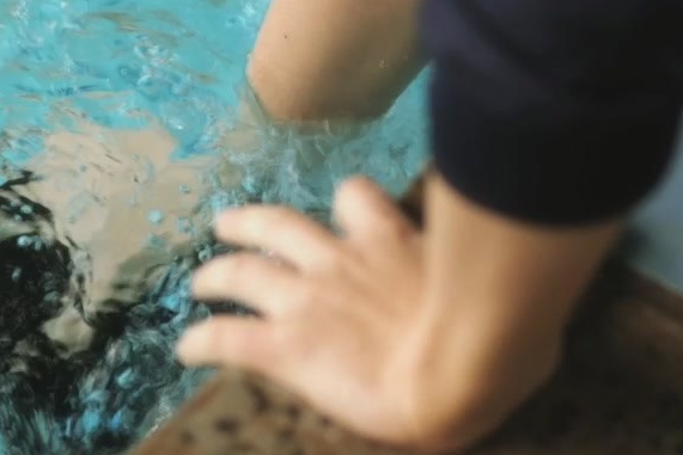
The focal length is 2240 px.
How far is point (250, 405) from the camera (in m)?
1.154
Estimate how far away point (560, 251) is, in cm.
100.3
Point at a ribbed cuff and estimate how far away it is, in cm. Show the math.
Location: (546, 155)
Edge pixels: (433, 137), (663, 177)
Size in pixels = √((663 − 433)² + (177 − 137)²) = 233 px
Physical size ≈ 10.0 cm
Distance from the camera = focal length × physical size ÷ size in pixels = 2240 × 10.0 ÷ 233 = 96.1 cm
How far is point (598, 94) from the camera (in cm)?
94.4
